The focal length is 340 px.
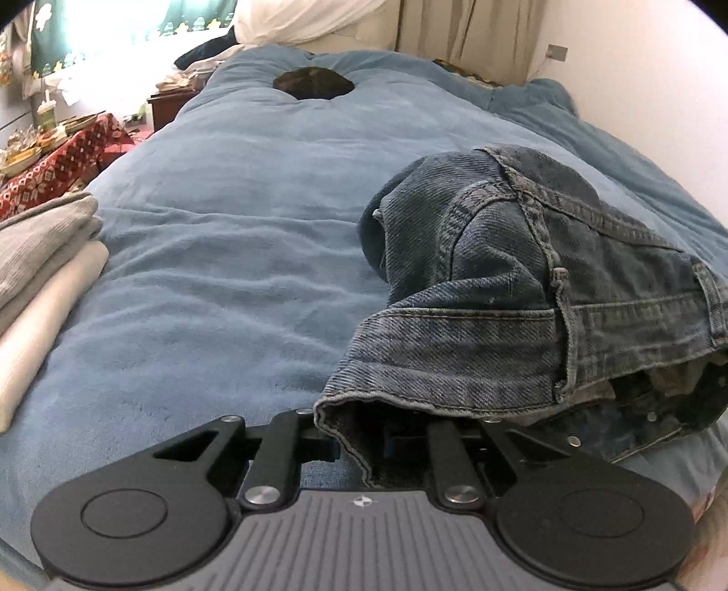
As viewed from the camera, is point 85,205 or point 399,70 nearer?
point 85,205

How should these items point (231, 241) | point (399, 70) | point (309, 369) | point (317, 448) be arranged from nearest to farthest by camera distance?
point (317, 448), point (309, 369), point (231, 241), point (399, 70)

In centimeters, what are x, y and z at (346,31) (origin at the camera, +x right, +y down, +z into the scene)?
(-7.6, -139.8, 124.7)

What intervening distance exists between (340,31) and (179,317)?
1.74 m

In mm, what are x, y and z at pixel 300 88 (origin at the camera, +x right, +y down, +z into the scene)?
(-202, -744, 938)

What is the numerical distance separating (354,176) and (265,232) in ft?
0.60

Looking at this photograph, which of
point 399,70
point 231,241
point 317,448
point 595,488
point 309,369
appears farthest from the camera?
point 399,70

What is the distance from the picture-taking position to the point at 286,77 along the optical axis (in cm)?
96.2

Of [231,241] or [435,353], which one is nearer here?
[435,353]

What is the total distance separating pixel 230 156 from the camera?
46.1 cm

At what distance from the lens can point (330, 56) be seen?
3.811 ft

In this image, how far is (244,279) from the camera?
0.27m

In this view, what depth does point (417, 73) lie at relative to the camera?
1.16m

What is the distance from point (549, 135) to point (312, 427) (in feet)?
4.31

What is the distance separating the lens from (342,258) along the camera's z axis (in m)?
0.30

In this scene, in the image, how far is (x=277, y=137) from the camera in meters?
0.55

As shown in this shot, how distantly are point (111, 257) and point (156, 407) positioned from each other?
0.702 ft

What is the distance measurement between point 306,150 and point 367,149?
0.326 ft

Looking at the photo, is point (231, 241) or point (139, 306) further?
point (231, 241)

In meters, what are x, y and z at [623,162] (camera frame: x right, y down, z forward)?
(0.879, -0.499, 0.789)

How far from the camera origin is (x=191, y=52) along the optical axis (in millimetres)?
1226

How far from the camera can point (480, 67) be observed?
4.368 feet

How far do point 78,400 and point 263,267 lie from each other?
19.1 centimetres
